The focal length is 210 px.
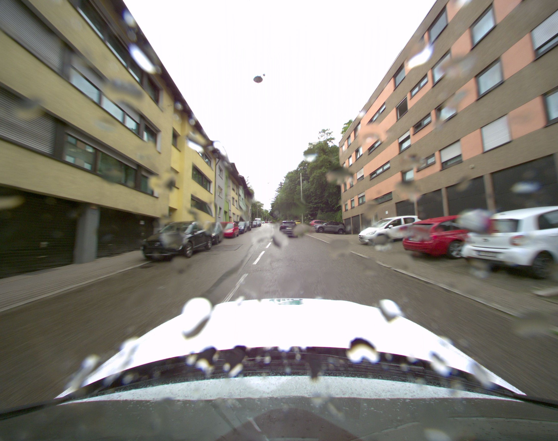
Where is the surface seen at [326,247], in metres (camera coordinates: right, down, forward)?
(2.45, 1.60, 11.82)

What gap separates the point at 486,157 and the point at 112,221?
17783mm

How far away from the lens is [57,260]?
7.21 metres

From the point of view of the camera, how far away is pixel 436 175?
42.3ft

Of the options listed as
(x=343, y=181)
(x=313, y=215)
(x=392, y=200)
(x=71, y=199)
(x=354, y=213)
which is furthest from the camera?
(x=313, y=215)

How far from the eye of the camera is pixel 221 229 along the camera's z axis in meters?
15.5

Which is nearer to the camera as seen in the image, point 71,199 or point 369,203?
point 71,199

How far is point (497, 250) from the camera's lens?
5.36 metres

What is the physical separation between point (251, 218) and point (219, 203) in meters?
49.3

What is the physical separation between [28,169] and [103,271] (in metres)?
3.50

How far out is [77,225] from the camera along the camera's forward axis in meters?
7.90

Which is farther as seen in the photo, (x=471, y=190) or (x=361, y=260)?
(x=471, y=190)

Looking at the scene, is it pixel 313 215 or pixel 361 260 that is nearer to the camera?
pixel 361 260

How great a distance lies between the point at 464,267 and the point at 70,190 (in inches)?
511

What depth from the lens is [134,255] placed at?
396 inches

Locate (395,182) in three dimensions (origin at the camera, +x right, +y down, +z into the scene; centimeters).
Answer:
(925, -295, 1716)

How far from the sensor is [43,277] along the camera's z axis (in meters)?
6.06

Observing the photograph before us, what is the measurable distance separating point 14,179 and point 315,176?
3346cm

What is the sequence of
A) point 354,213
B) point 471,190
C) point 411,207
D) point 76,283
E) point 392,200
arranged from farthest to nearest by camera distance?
point 354,213 > point 392,200 > point 411,207 > point 471,190 > point 76,283

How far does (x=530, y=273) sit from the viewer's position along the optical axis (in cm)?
489

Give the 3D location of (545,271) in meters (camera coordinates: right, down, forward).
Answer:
(6.06, 1.19, 4.82)

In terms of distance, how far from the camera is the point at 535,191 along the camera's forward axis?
817 centimetres

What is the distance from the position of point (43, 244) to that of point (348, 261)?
10.3 m
